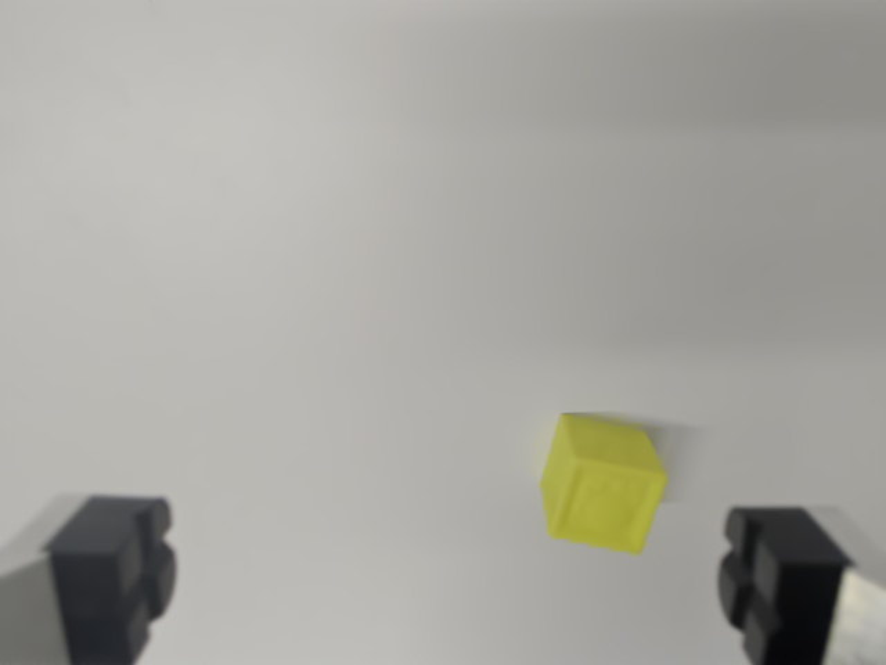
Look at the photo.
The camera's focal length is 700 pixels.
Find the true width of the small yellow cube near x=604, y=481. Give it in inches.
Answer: 2.7
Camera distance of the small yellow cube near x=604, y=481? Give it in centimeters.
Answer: 39.3
